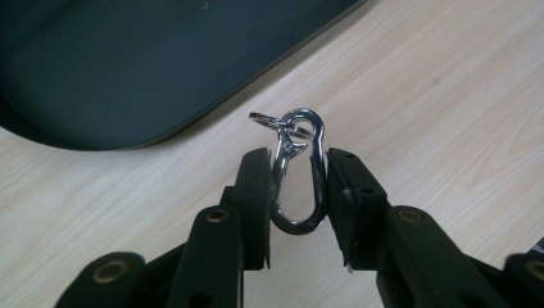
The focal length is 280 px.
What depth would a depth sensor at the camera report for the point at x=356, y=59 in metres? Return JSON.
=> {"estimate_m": 0.197}
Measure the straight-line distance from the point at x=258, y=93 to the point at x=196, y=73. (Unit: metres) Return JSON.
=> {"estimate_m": 0.042}
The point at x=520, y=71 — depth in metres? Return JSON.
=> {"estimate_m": 0.217}
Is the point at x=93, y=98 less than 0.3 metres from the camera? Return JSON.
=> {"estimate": true}
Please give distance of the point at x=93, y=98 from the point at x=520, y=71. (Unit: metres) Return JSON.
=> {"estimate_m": 0.312}
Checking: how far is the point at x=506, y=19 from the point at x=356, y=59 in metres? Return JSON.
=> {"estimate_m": 0.129}
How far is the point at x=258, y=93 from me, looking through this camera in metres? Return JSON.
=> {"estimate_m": 0.188}
